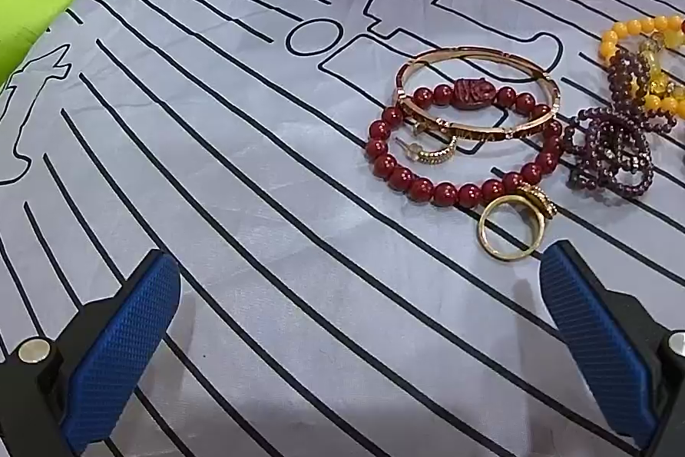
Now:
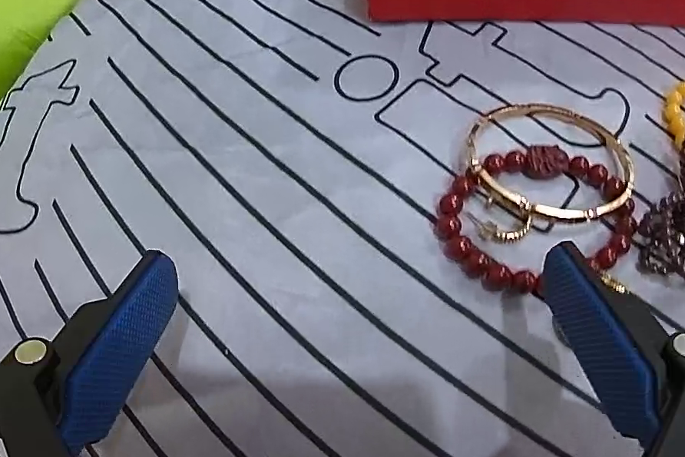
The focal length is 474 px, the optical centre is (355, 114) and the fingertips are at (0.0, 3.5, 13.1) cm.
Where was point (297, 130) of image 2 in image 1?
[252, 82]
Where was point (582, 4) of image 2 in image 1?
out of view
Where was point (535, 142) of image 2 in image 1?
[461, 77]
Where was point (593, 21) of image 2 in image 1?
out of view
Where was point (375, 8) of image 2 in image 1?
out of view
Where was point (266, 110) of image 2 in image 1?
[226, 69]
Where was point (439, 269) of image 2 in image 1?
[368, 186]
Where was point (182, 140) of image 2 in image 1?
[155, 98]
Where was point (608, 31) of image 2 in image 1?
out of view
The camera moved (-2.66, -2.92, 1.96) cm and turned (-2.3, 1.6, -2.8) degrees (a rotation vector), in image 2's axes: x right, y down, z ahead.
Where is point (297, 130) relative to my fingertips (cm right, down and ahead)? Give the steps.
Same point in image 1: (252, 82)
Lens distortion: small
Without the rotation = (252, 82) rotated by (2.3, -1.6, 2.8) degrees = (240, 57)
Parallax in y = 57 - 130 = -73 px
Pixels from centre = 57 - 114 = -57 px
Depth = (focal length × move down - pixels from centre × move ahead) / parallax = (474 × (-2.92) - (-57) × 1.96) / (-73) = (-1384.08 - (-111.72)) / (-73) = -1272.36 / (-73) = 17.4 cm
Right of the camera = (x - centre x) × depth / focal length = (297 - 355) × 17.4 / 474 = -2.1 cm
Down from the camera = (y - centre y) × depth / focal length = (130 - 114) × 17.4 / 474 = 0.6 cm
From the fingertips = (right, down, depth) - fingertips = (-2.1, 0.6, 17.4) - (0.0, 3.5, 13.1) = (-2.1, -2.9, 4.3) cm
Between the fingers? no
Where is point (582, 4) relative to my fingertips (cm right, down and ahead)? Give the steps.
Same point in image 1: out of view, so can't triangulate
Estimated depth ≈ 19.8 cm
Right of the camera ≈ 10.5 cm
Down from the camera ≈ -5.1 cm
From the fingertips = (right, down, depth) - fingertips = (10.5, -5.1, 19.8) - (0.0, 3.5, 13.1) = (10.5, -8.6, 6.7) cm
Between the fingers? no
